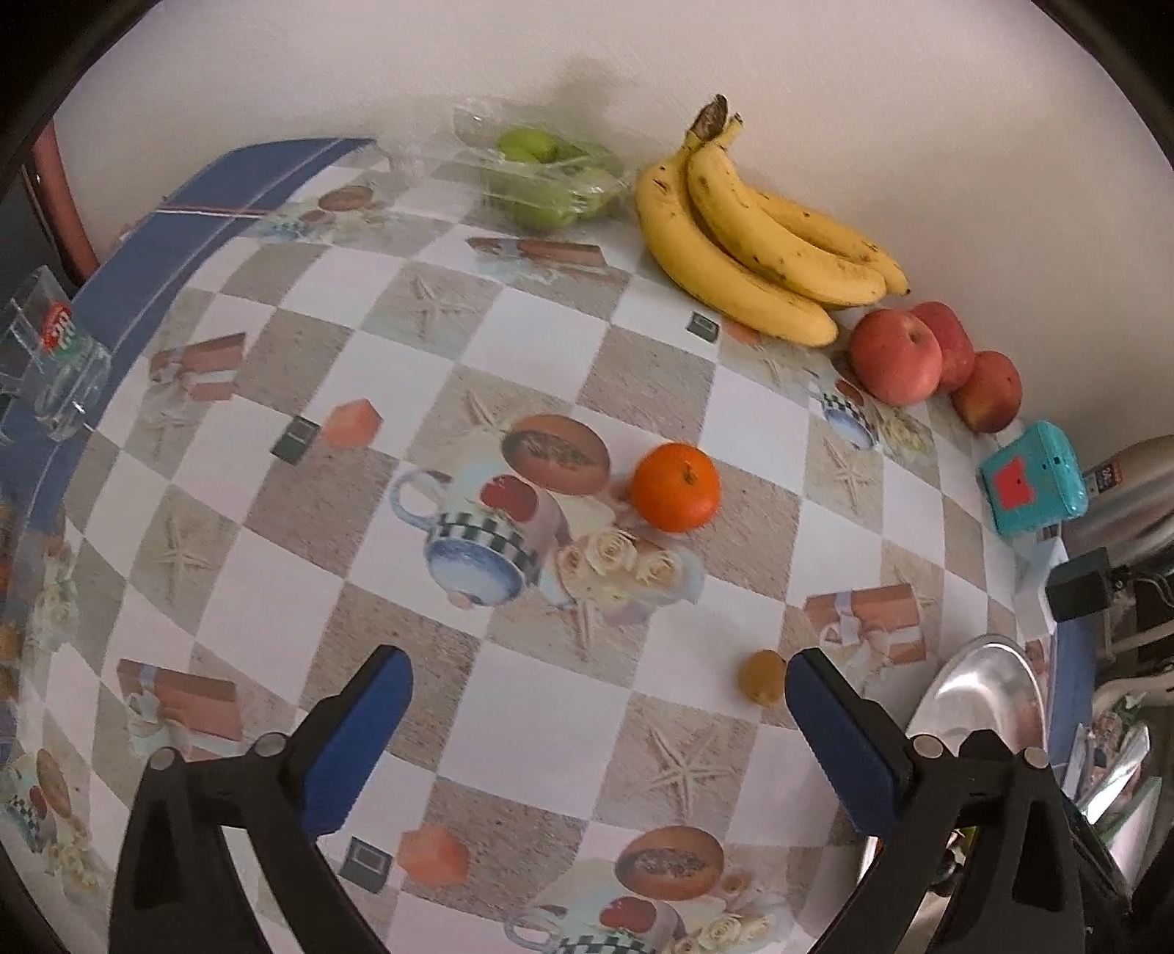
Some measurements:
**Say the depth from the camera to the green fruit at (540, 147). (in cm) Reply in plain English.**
The green fruit at (540, 147) sits 27.3 cm from the camera.

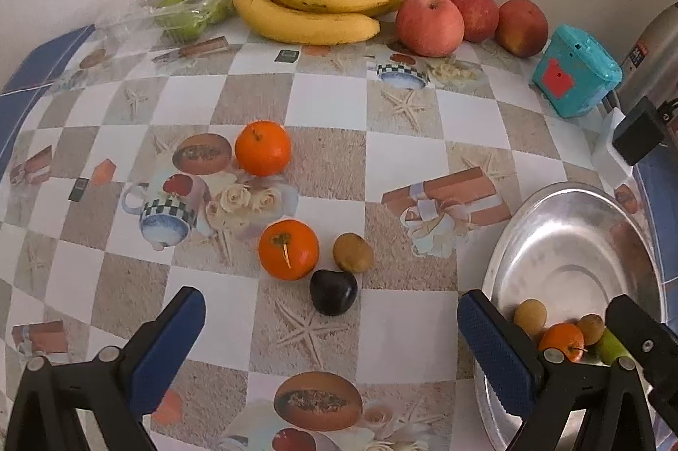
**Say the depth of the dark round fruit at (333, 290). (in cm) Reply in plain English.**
The dark round fruit at (333, 290) sits 17.0 cm from the camera.

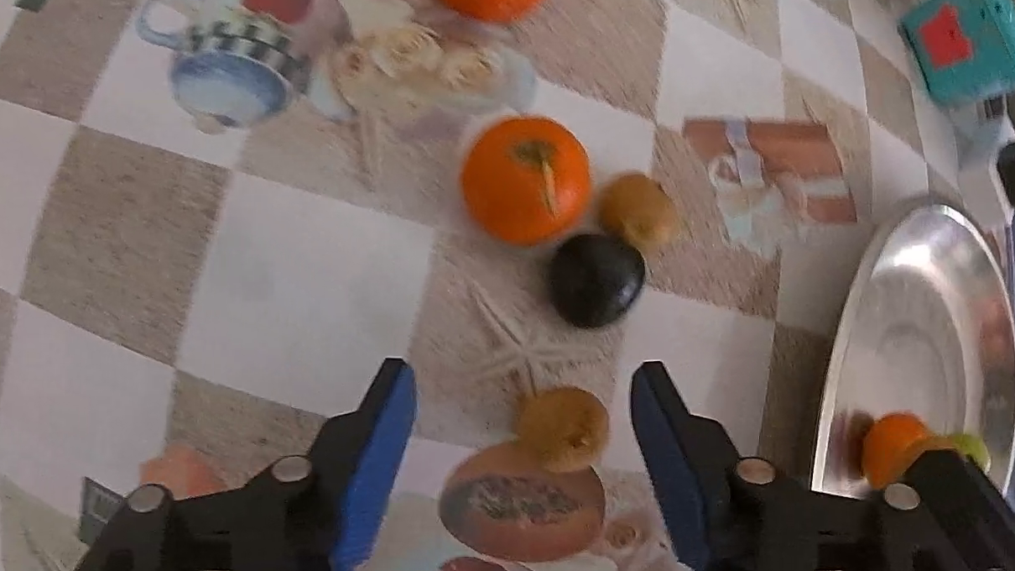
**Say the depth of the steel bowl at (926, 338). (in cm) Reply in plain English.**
The steel bowl at (926, 338) sits 21.1 cm from the camera.

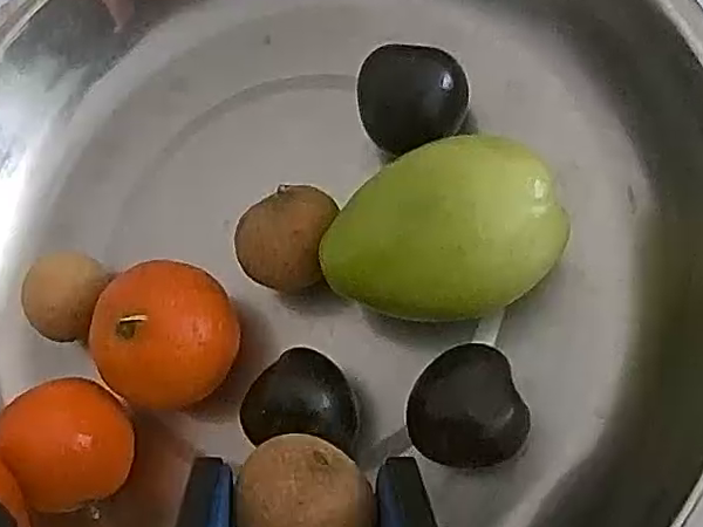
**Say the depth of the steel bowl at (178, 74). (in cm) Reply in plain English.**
The steel bowl at (178, 74) sits 21.9 cm from the camera.

